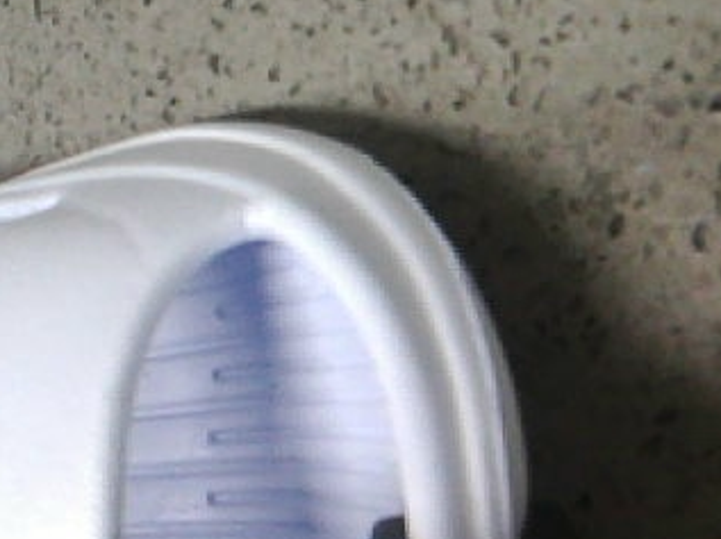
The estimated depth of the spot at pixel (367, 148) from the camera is 6.1in.
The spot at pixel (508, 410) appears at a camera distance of 4.4in.
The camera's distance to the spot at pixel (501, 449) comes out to 4.3in.
